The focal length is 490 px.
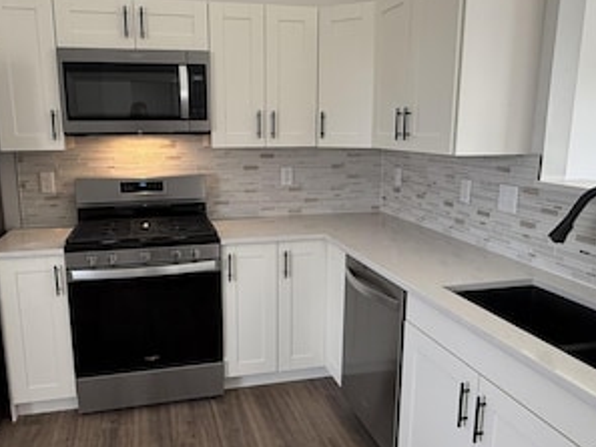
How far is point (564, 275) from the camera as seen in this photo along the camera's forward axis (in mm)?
1979

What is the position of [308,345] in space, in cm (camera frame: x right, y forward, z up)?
(5, 291, -73)

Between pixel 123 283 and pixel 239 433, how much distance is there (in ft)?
3.20

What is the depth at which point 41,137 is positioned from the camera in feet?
8.42

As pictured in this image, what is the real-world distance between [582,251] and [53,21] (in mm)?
2684

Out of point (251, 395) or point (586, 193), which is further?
point (251, 395)

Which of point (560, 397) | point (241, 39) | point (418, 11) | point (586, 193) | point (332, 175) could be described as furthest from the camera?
point (332, 175)

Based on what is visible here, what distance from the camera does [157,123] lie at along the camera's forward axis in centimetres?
261

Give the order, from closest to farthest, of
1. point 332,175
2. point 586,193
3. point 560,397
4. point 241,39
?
point 560,397 → point 586,193 → point 241,39 → point 332,175

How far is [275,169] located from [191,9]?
1.09 m

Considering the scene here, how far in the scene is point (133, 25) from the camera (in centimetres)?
257

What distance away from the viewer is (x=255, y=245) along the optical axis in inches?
106

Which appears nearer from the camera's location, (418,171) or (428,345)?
(428,345)

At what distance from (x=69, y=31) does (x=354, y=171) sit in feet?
6.32

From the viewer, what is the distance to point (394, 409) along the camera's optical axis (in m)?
2.10

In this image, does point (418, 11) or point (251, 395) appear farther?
point (251, 395)

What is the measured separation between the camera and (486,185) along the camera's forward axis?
2409mm

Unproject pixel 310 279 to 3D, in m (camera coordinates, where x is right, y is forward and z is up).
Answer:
(0.06, 2.82, -0.33)

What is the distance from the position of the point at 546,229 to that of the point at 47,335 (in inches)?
95.8

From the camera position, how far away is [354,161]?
3376 mm

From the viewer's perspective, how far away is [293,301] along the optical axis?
9.26ft

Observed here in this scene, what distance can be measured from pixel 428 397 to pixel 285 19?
7.03 ft

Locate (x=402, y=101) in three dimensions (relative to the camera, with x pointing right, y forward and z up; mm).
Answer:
(512, 2472, 613)
